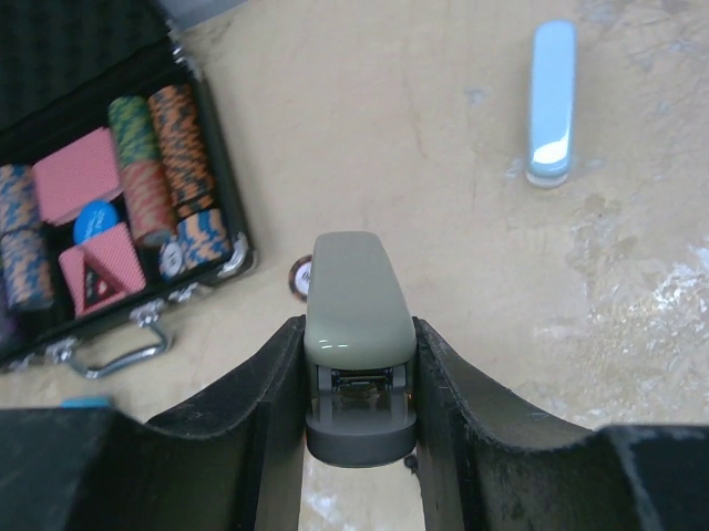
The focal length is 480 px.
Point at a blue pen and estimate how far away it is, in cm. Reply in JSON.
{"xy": [554, 41], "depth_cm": 31.8}
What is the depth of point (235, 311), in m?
0.414
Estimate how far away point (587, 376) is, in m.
0.329
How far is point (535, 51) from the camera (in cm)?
32.1
